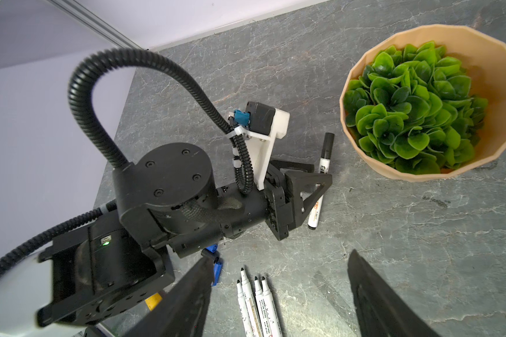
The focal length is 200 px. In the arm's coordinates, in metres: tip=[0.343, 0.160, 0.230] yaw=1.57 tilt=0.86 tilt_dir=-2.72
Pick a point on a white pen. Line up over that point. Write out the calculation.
White pen: at (329, 136)
Where the gripper would land: (343, 234)
Offset right in the picture ≈ -0.004 m
Offset up in the picture ≈ 0.133 m
Picture right, in the arm's axes = (cos(yaw), sin(yaw)) = (cos(1.57), sin(1.57)) = (0.001, 1.000)
Picture up, in the arm's axes = (-sin(yaw), cos(yaw)) = (-1.000, 0.001)
Move = offset right * picture right + offset up * picture up = -0.004 * (0.001, 1.000) + 0.133 * (-1.000, 0.001) = (-0.133, -0.004) m
New position = tip + move = (0.343, 0.160) + (-0.133, -0.004) = (0.210, 0.156) m
Length of the move = sqrt((-0.133)^2 + (-0.004)^2) = 0.133 m
Lined up to begin with (within 0.02 m)? 0.133 >= 0.02, so no
